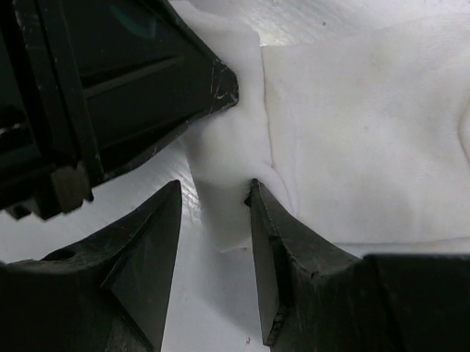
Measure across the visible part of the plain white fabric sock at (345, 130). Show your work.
Actual size ~ 9.0 cm
Edges: (344, 244), (347, 37)
Size in the image = sqrt((347 - 344)**2 + (244 - 37)**2) = 207 px
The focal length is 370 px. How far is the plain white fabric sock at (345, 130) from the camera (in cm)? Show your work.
Distance from the camera = focal length * actual size / size in the image = 370 * 9.0 / 207 = 16.1 cm
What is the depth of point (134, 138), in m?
0.109
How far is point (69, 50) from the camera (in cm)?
7.8
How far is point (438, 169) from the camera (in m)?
0.151
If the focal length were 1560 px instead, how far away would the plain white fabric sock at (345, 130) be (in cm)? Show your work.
Distance from the camera = focal length * actual size / size in the image = 1560 * 9.0 / 207 = 67.8 cm
